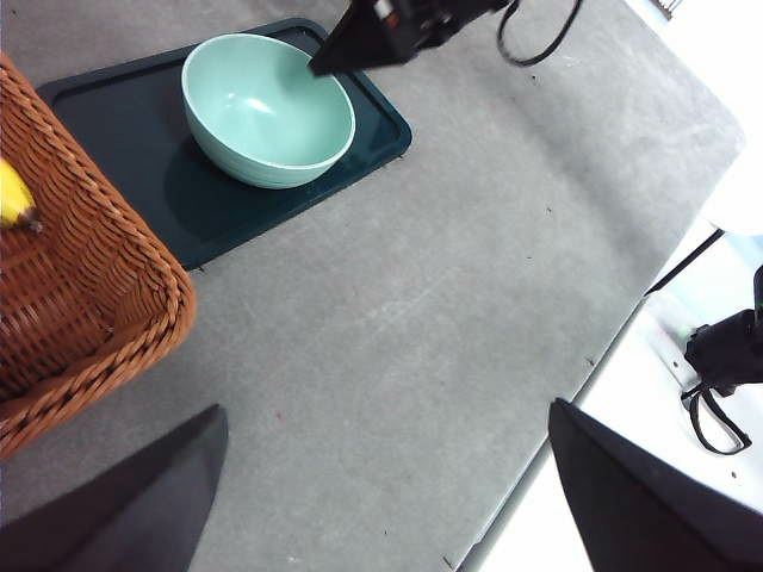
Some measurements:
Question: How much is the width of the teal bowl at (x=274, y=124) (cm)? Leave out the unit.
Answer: 12.4

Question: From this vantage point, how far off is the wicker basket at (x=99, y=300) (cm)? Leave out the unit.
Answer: 31.5

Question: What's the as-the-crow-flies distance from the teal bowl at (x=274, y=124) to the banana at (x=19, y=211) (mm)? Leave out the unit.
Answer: 201

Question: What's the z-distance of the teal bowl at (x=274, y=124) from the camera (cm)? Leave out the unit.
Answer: 43.6

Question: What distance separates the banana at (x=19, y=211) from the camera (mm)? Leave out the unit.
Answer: 289

